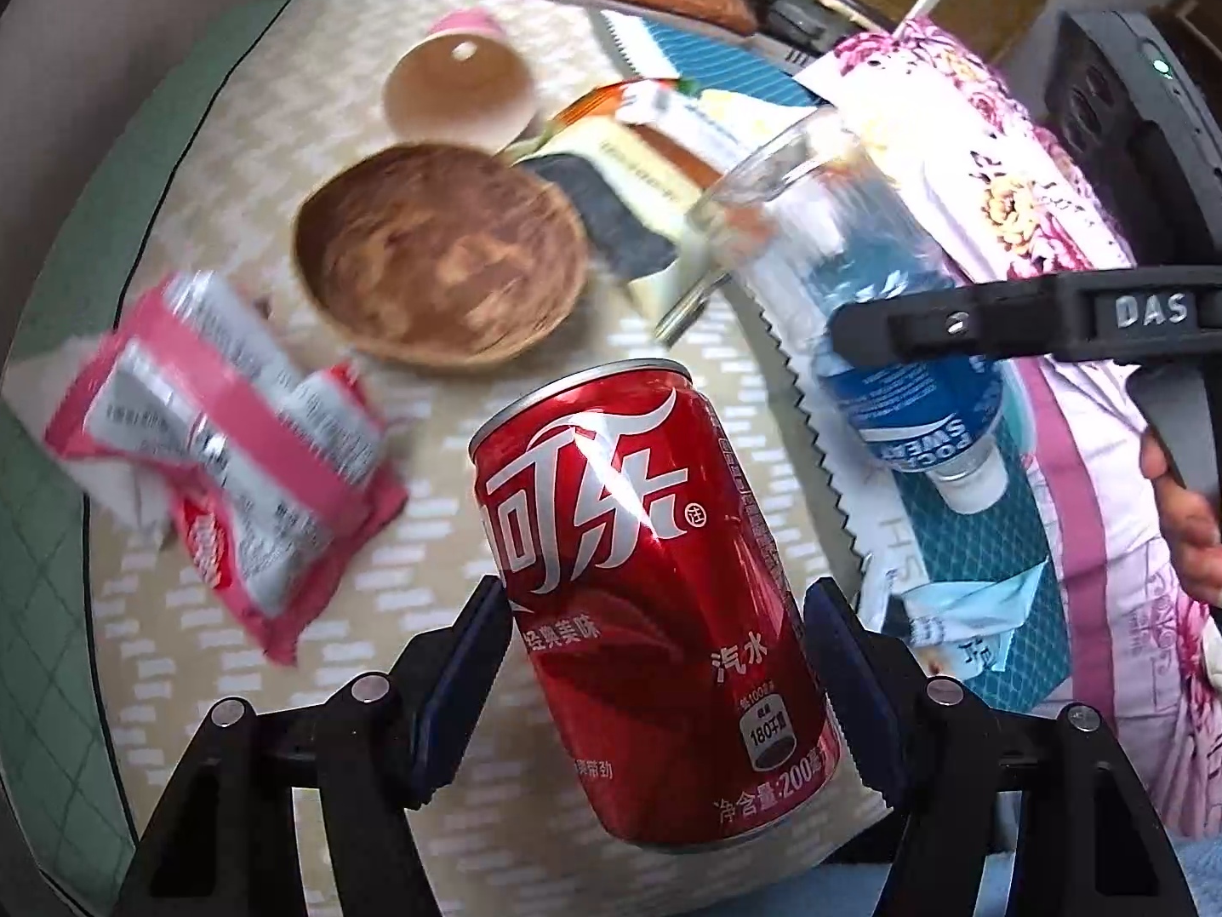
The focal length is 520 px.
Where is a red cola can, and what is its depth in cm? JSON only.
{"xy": [634, 549], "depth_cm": 8.8}
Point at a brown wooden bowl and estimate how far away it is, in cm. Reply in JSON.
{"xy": [445, 257], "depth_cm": 19.1}
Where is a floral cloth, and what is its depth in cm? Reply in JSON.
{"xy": [989, 180], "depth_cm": 52.6}
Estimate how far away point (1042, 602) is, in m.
0.262
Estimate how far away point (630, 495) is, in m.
0.090
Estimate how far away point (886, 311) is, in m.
0.134
